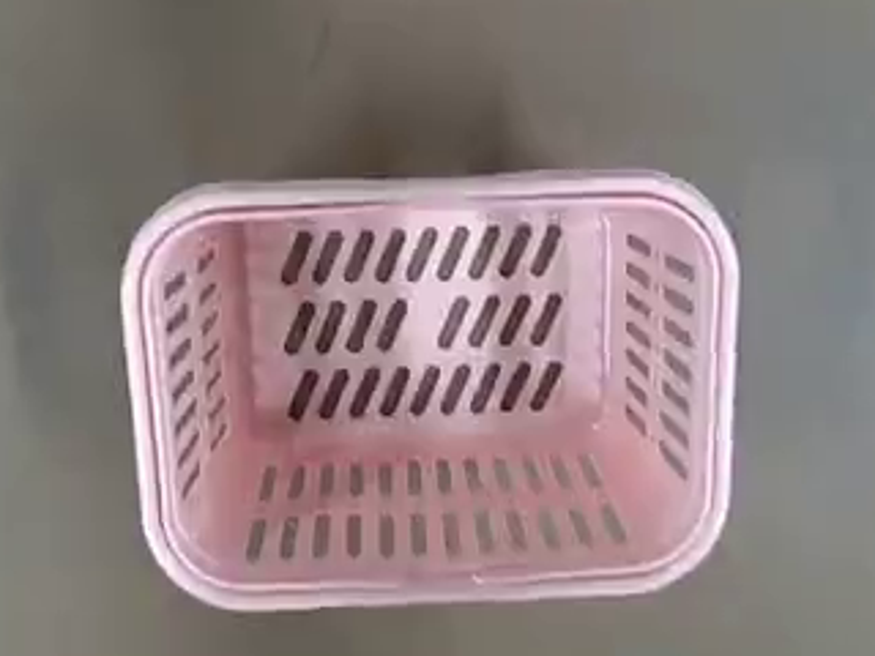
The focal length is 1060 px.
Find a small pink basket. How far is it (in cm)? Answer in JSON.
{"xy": [416, 389], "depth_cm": 63.6}
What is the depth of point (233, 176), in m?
0.60
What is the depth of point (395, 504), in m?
0.58
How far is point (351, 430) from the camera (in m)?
0.64
